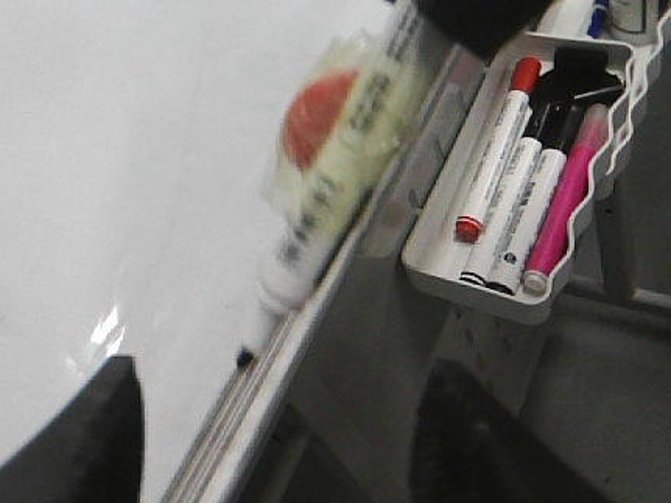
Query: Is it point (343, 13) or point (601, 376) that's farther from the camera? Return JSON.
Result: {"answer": "point (601, 376)"}
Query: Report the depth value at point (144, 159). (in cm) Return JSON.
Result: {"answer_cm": 27.2}
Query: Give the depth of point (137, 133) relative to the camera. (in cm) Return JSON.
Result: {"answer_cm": 27.2}
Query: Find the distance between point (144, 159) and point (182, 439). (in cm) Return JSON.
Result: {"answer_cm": 9.8}
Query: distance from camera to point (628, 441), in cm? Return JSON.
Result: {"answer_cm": 109.5}
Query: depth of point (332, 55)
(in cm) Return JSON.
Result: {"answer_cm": 16.7}
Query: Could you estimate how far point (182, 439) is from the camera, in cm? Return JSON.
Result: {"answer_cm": 25.9}
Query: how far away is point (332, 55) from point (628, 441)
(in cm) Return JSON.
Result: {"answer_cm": 105.0}
